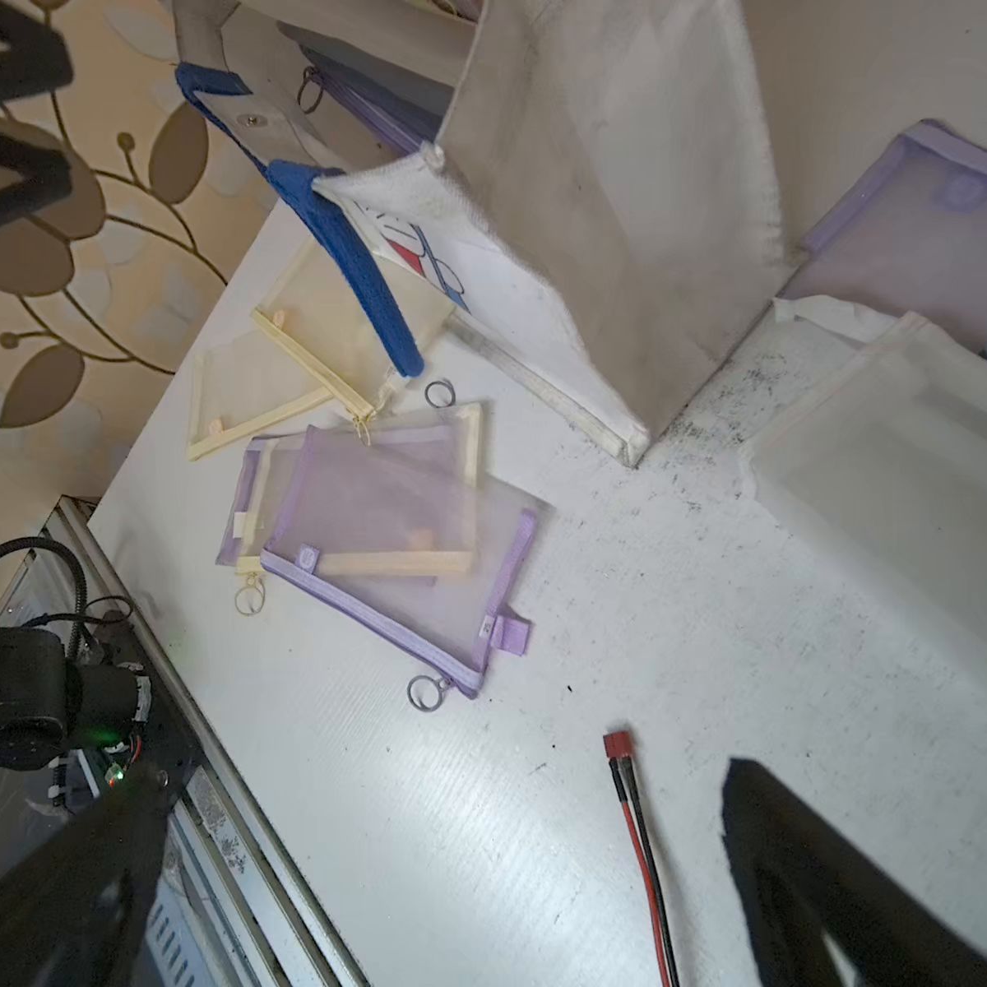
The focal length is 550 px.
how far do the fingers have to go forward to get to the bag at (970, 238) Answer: roughly 25.0 centimeters
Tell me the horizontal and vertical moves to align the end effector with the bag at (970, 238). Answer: 27.7 centimeters right and 6.6 centimeters up
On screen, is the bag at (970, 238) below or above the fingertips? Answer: above
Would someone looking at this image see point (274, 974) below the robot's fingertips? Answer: yes
